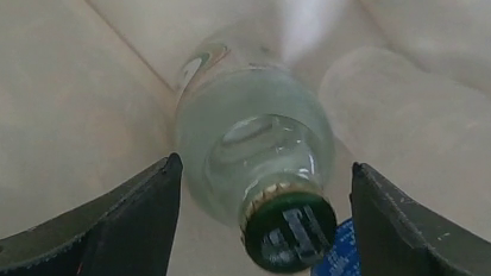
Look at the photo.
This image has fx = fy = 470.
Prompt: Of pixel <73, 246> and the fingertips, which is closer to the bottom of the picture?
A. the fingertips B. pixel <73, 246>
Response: B

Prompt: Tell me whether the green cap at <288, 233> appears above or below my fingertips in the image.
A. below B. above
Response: A

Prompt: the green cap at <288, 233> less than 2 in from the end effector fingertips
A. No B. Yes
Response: B

